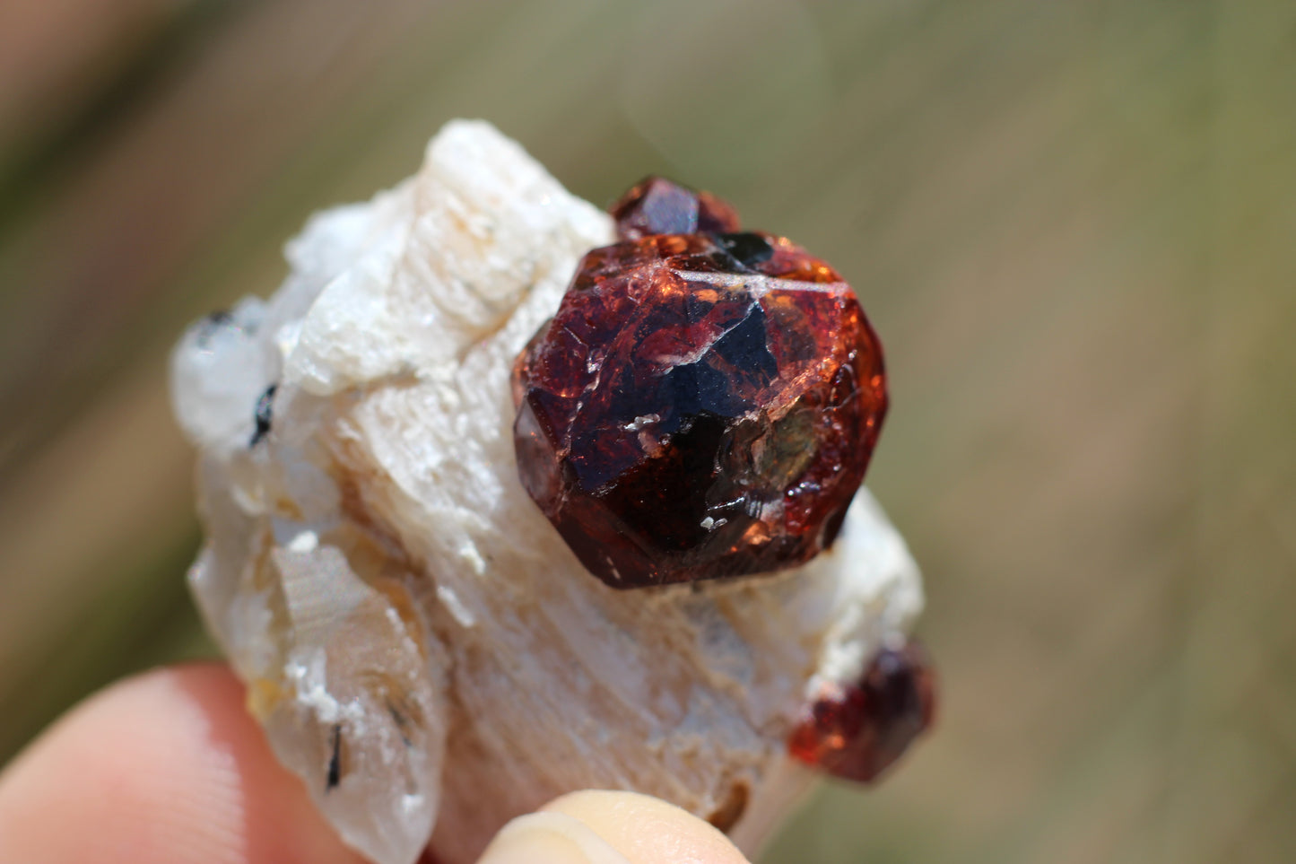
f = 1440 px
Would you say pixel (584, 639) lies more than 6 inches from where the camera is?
No
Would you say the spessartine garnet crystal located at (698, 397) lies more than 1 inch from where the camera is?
Yes
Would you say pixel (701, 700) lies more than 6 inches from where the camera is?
No
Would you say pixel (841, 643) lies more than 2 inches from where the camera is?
Yes
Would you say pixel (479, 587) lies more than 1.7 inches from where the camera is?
Yes
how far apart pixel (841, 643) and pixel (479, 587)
About 0.023 meters
